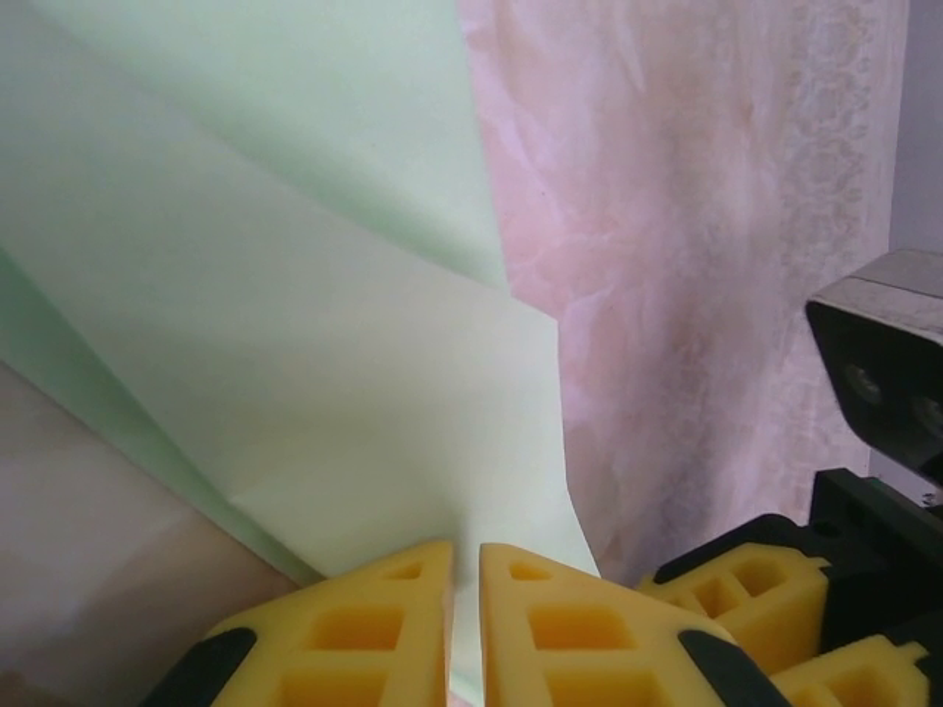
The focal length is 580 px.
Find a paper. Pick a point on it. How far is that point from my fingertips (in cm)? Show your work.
Where the fingertips would meet: at (467, 569), depth ≈ 9.4 cm
Paper: at (361, 396), depth ≈ 8.1 cm
Ahead = object depth - fingertip depth = 8.1 - 9.4 = -1.3 cm
Right of the fingertips ≈ -1.5 cm
Down from the fingertips ≈ -2.9 cm
Total distance = √(ahead² + right² + down²) = √((-1.3)² + (-1.5)² + (-2.9)²) = 3.5 cm
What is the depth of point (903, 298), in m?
0.106
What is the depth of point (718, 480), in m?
0.209
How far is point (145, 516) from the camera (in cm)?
6.4
